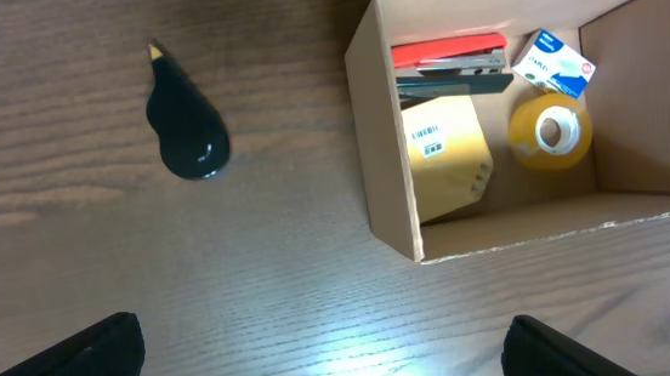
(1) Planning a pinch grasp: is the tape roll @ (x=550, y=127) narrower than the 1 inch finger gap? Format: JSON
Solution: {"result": false}
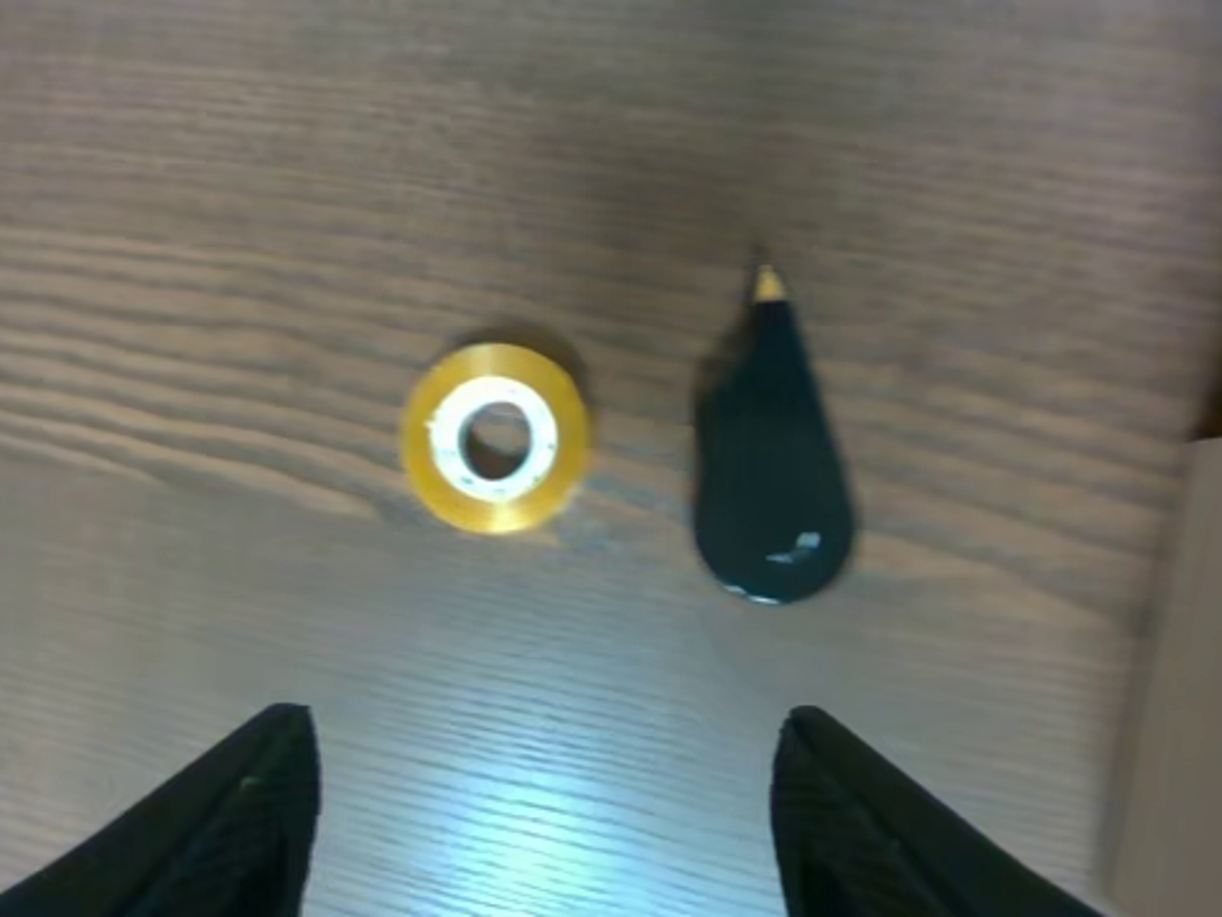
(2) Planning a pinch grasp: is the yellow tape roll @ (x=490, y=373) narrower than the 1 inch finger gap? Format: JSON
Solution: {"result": false}
